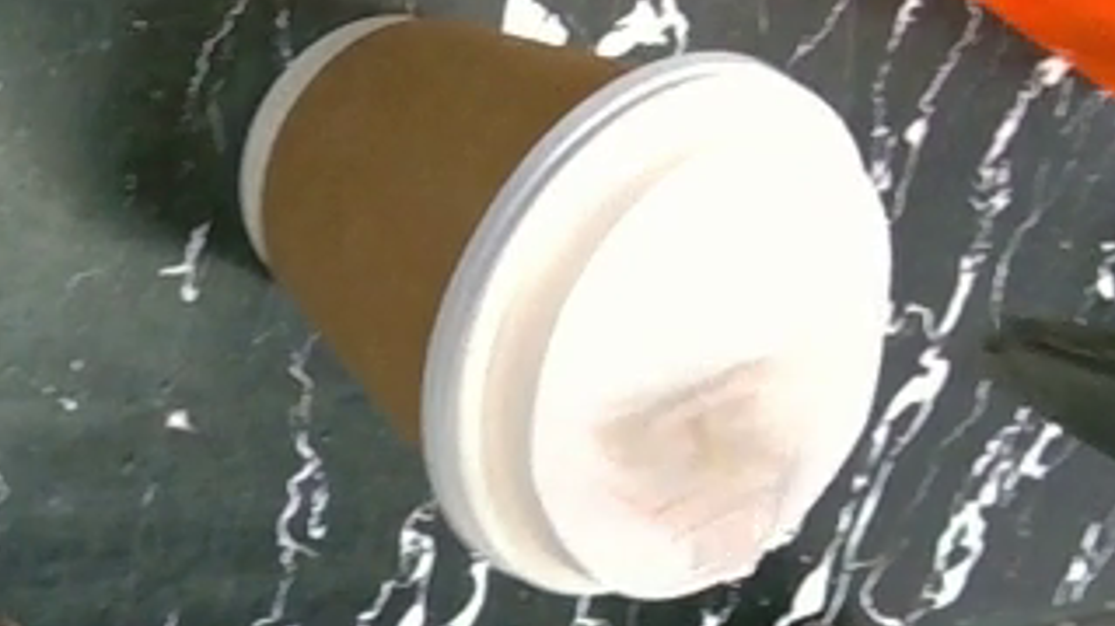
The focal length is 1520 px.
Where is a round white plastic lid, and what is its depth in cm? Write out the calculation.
Position in the image: (669, 299)
Endpoints: (521, 578), (810, 96)
Size in the image = sqrt((810 - 521)^2 + (578 - 96)^2) = 562 px
Real size ≈ 8.8 cm
Depth = focal length * real size / size in the image = 1520 * 8.8 / 562 = 23.8 cm
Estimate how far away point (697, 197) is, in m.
0.222
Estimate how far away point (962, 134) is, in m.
0.418
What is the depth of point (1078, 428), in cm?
21.8
